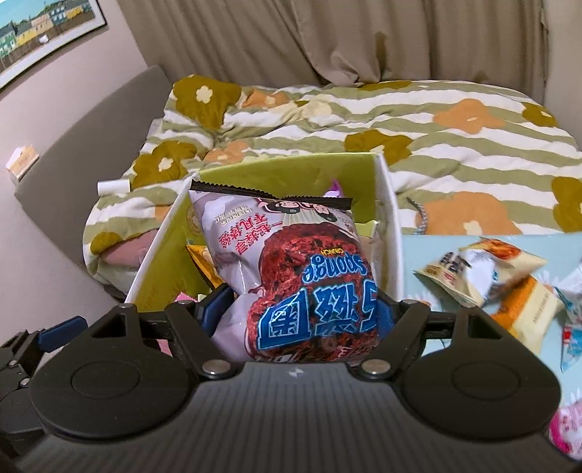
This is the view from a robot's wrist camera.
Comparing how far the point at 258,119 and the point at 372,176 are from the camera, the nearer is the point at 372,176.
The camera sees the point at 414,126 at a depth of 79.9 cm.
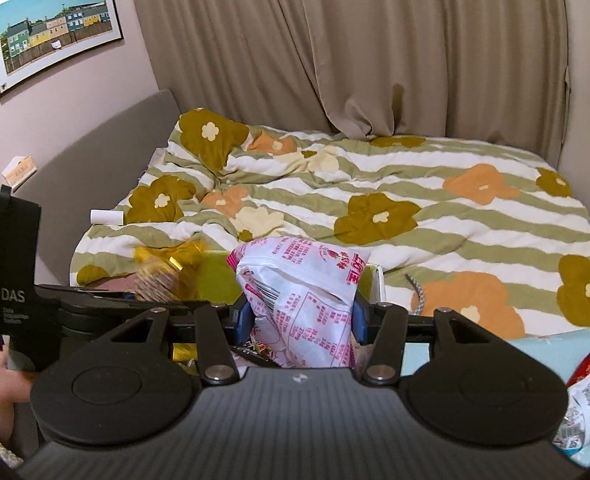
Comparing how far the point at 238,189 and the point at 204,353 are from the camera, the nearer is the point at 204,353.
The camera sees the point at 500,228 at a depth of 64.4 cm.
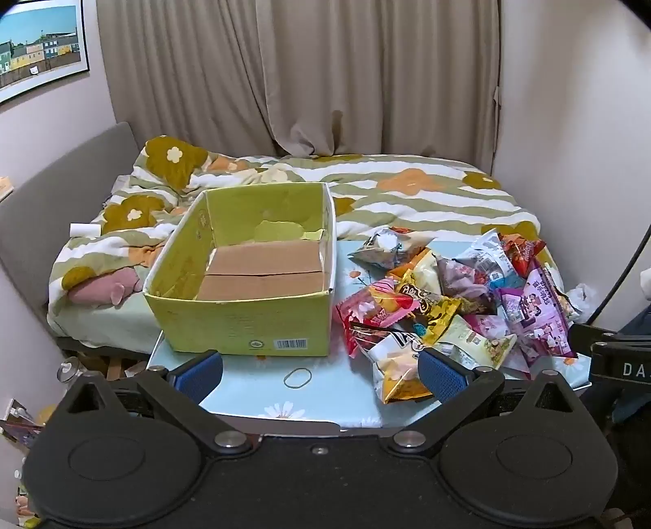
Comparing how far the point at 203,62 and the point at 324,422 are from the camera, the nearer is the point at 324,422.
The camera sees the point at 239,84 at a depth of 128.3 cm.
